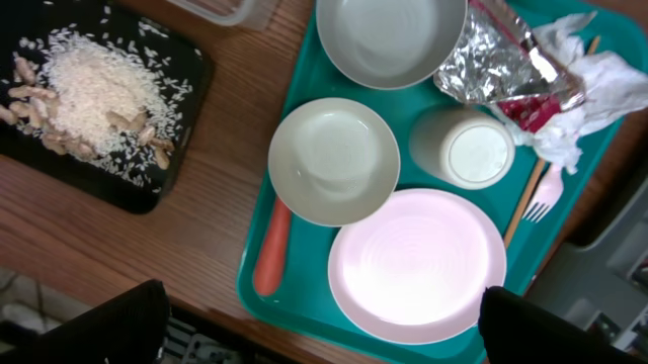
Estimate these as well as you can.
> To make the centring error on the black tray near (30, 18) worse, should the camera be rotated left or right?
right
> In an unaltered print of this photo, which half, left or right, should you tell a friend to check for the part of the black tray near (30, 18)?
left
